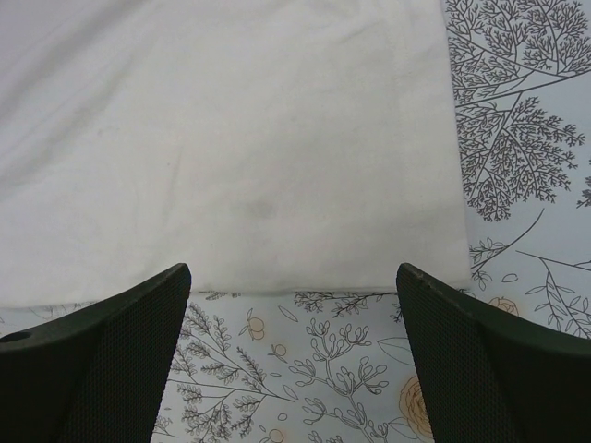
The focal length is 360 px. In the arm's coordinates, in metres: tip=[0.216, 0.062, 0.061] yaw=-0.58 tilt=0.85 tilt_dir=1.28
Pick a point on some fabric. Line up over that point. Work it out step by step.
Fabric: at (265, 143)
Going straight down, the gripper lands at: (323, 254)
Offset right in the picture ≈ -0.033 m
Offset up in the picture ≈ 0.061 m
Picture right, in the arm's axes = (cos(yaw), sin(yaw)) = (cos(-0.58), sin(-0.58)) = (0.836, -0.548)
Picture up, in the arm's axes = (-sin(yaw), cos(yaw)) = (0.548, 0.836)
Move = offset right · picture right + offset up · picture up = -0.033 · (0.836, -0.548) + 0.061 · (0.548, 0.836) = (0.006, 0.069) m
Goal = tip + move = (0.216, 0.062) + (0.006, 0.069) = (0.222, 0.131) m
Length of the move = √(0.006² + 0.069²) = 0.069 m
Lined up before moving (within 0.02 m)? 0.069 ≥ 0.02, so no
